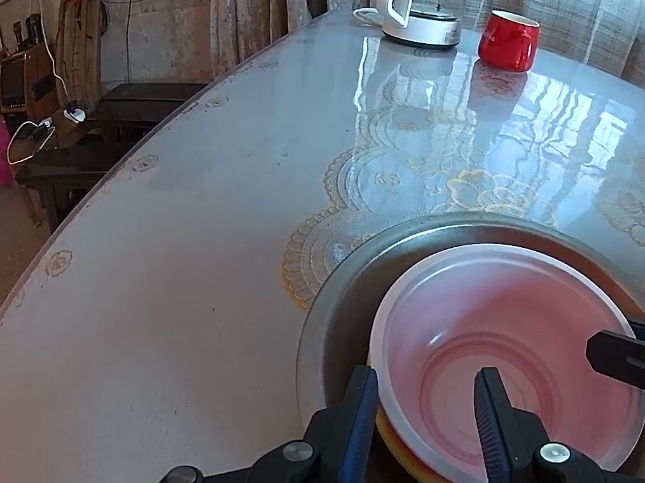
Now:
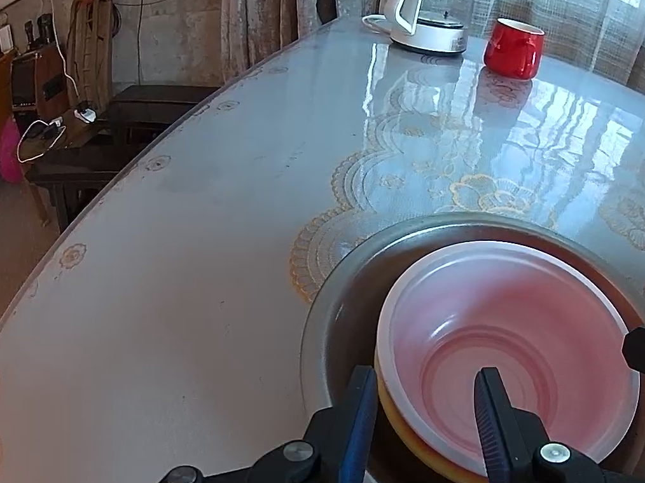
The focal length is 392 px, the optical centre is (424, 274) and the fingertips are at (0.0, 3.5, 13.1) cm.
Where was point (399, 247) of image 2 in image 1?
[398, 251]
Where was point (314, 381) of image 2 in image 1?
[311, 390]
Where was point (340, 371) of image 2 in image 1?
[337, 379]
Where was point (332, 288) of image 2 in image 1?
[329, 294]
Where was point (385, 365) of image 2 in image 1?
[381, 375]
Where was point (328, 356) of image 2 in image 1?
[325, 363]
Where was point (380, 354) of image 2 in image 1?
[375, 364]
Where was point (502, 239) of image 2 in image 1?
[504, 242]
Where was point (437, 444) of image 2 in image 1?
[435, 463]
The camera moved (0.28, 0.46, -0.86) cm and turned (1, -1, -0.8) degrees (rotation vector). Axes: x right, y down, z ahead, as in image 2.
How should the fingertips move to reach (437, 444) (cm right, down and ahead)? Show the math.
Same point in image 1: (435, 463)
Lens distortion: too large to triangulate
Depth ≈ 12.4 cm
Right of the camera ≈ 0.4 cm
Down from the camera ≈ 5.8 cm
From the fingertips = (right, down, depth) − fingertips = (0.4, 5.8, 12.4) − (0.0, 3.5, 13.1) = (0.4, 2.3, -0.7) cm
If I closed now, would that point be between the fingertips? no
